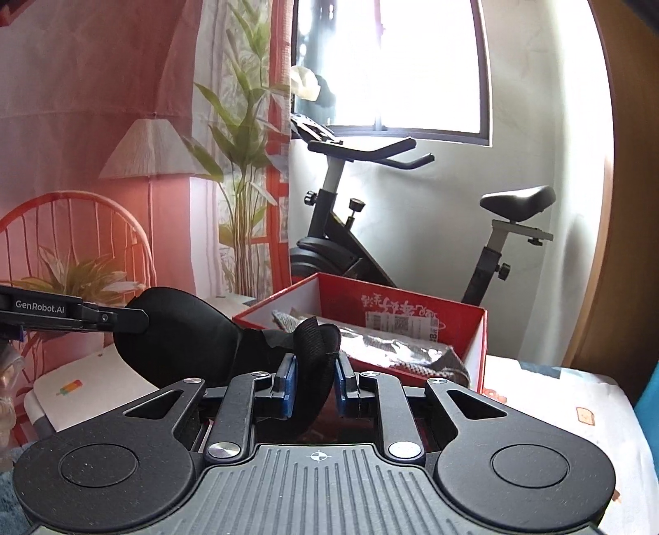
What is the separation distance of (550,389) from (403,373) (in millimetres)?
382

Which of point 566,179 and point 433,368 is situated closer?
point 433,368

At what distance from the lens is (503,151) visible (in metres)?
0.927

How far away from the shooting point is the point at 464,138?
3.567 ft

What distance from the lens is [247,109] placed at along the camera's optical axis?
2.338 feet

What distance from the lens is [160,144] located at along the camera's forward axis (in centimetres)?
52.8

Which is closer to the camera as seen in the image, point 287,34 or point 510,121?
point 287,34

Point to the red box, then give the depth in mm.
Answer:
(412, 305), 488 mm

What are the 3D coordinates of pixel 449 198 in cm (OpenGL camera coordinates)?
(52.0, 34.7, -109.0)

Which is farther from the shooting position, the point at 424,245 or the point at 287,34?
the point at 424,245

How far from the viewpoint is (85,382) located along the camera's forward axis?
39.7 centimetres

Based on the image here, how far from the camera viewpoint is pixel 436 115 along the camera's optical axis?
1.144m

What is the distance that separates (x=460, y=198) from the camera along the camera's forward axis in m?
1.068

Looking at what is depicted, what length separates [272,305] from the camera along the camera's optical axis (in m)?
0.453

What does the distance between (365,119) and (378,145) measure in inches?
10.43

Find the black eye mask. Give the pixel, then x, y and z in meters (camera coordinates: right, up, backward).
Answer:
[185, 329], at (-0.093, -0.030, -0.203)

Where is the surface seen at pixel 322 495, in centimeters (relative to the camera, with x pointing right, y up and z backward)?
(0.1, -4.0, -4.9)

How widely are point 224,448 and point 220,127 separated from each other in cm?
76.6

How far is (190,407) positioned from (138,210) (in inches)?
22.90
